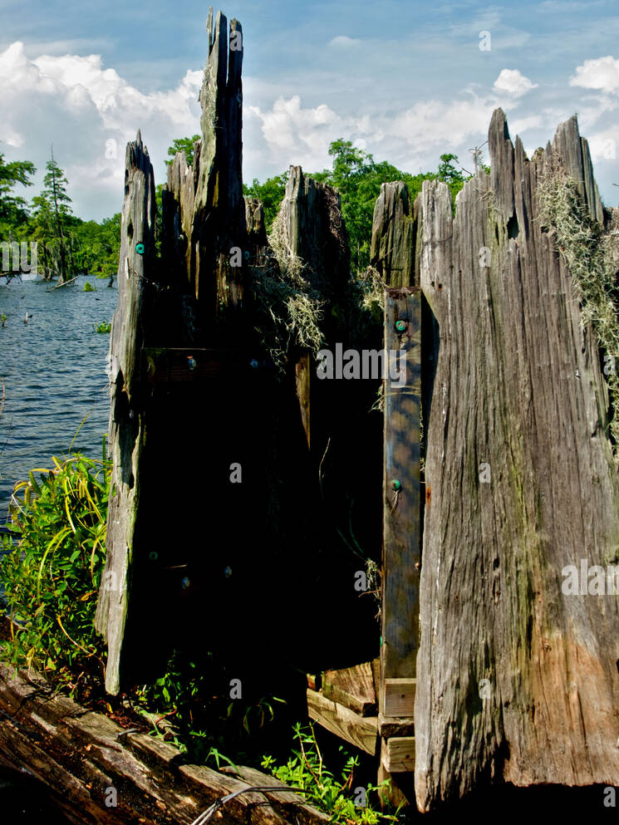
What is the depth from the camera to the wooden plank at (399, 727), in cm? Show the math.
Opposite edges: (379, 729), (414, 726)
True size across the line of sight ≈ 16.8 cm
Size in pixels = sqrt((414 - 379)^2 + (729 - 726)^2) = 35 px
Focal length ≈ 770 px
Depth = focal length * true size / size in pixels = 770 * 16.8 / 35 = 369.6 cm
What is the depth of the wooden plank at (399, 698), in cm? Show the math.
Opposite edges: (399, 678), (399, 717)
True size across the line of sight ≈ 19.5 cm
Size in pixels = 717 - 678 = 39 px
Depth = focal length * true size / size in pixels = 770 * 19.5 / 39 = 385.0 cm
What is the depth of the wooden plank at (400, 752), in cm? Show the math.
Opposite edges: (398, 737), (398, 773)
True size across the line of sight ≈ 17.5 cm
Size in pixels = 773 - 737 = 36 px
Depth = focal length * true size / size in pixels = 770 * 17.5 / 36 = 374.3 cm
